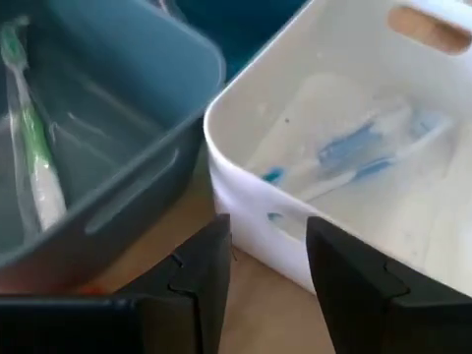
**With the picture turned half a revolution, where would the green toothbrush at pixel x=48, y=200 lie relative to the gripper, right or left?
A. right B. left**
A

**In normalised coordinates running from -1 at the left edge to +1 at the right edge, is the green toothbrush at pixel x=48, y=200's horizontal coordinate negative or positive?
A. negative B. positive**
A

